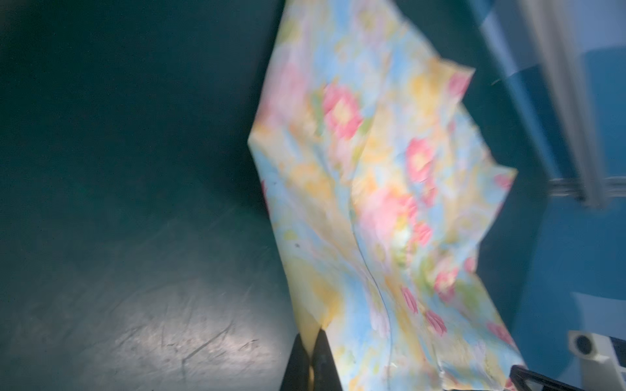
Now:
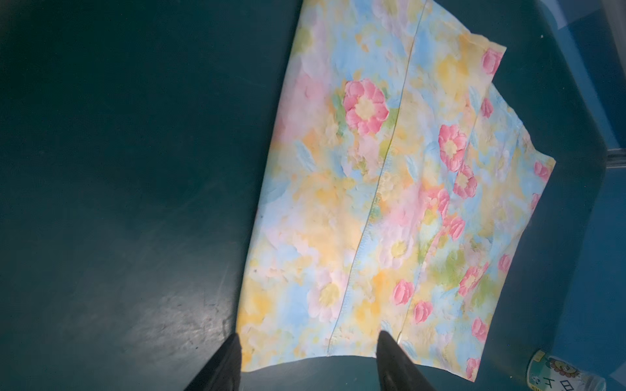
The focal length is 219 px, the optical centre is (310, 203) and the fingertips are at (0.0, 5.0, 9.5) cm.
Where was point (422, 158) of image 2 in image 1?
[390, 167]
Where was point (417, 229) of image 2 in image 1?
[390, 234]
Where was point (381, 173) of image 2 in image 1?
[353, 177]
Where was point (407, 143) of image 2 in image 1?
[376, 152]
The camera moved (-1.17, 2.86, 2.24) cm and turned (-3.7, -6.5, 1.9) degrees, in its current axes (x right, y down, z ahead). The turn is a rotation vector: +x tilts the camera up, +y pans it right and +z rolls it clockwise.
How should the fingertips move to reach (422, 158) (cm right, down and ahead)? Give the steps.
In image 1: (390, 167)
Lens distortion: small, but non-square pixels can throw off triangulation
Depth by eye ≈ 23.8 cm
Right of the camera ≈ 12.2 cm
Down from the camera ≈ -4.6 cm
From the fingertips = (right, down, depth) − fingertips = (12.2, -4.6, 23.8) − (0.0, 5.0, 9.5) = (12.2, -9.6, 14.3) cm
Between the fingers? no
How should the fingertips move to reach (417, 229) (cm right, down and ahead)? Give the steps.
In image 1: (390, 234)
Lens distortion: small, but non-square pixels can throw off triangulation
Depth by eye ≈ 25.3 cm
Right of the camera ≈ 12.4 cm
Down from the camera ≈ 2.8 cm
From the fingertips = (right, down, depth) − fingertips = (12.4, 2.8, 25.3) − (0.0, 5.0, 9.5) = (12.4, -2.2, 15.8) cm
Between the fingers? no
